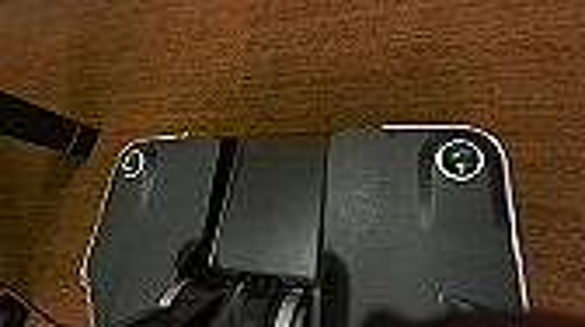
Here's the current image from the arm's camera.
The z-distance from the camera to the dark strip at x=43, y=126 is 91 cm.
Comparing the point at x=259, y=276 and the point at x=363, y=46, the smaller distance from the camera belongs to the point at x=259, y=276.
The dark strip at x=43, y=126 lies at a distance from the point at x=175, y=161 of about 63 cm.
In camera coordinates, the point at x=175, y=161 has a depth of 56 cm.
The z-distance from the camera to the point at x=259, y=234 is 50 cm.
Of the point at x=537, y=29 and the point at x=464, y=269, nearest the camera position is the point at x=464, y=269.
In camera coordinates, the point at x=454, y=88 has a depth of 69 cm.
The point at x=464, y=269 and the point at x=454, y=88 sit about 45 cm from each other.
